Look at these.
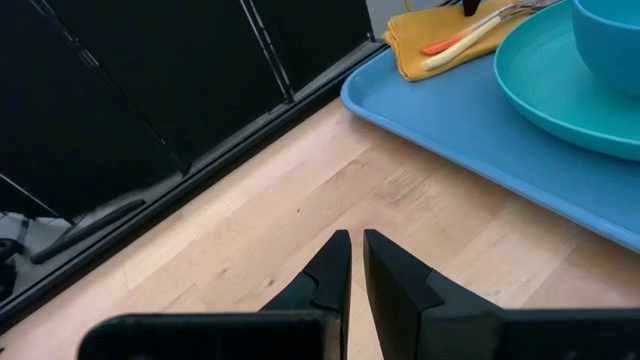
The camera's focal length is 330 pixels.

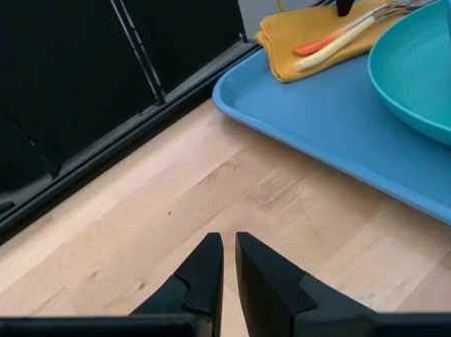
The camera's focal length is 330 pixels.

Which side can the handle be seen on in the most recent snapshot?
right
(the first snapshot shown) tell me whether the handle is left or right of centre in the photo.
right
